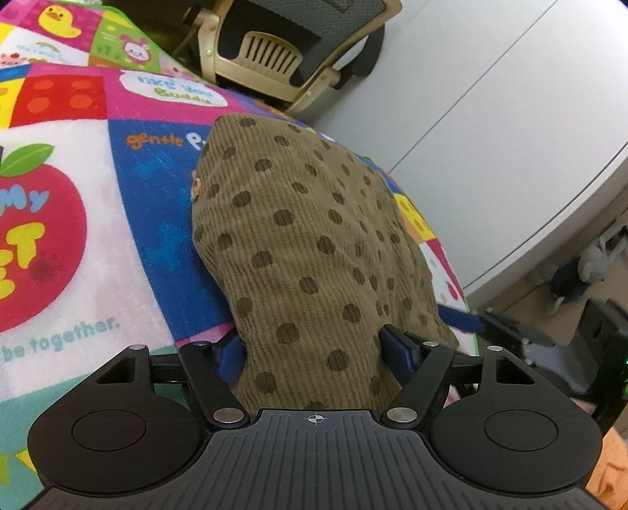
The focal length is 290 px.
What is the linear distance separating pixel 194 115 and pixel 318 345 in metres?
0.264

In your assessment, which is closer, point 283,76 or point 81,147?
point 81,147

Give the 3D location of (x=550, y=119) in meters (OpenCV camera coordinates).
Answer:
(0.505, -0.298, 0.424)

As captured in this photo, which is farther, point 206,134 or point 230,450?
point 206,134

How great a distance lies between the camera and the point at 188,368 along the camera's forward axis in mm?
80

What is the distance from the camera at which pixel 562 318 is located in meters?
0.763

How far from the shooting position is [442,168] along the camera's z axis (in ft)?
2.128

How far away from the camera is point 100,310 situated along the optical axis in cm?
11.6

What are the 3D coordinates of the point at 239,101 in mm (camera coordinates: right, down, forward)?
(-101, -212, 348)

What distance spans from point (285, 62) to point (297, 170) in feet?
2.578

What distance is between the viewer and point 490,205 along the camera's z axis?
555 millimetres

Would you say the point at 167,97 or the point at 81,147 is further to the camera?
the point at 167,97

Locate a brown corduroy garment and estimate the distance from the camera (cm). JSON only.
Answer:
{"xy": [314, 235], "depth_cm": 13.2}

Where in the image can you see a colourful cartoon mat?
[59,235]

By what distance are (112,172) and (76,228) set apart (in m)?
0.056

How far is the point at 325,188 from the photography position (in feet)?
0.524

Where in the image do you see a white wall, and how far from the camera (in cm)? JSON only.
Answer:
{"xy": [491, 98], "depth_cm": 53.0}

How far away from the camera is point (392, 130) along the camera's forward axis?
29.98 inches

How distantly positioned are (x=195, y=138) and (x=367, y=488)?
0.276 metres

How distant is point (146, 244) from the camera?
15.4 cm
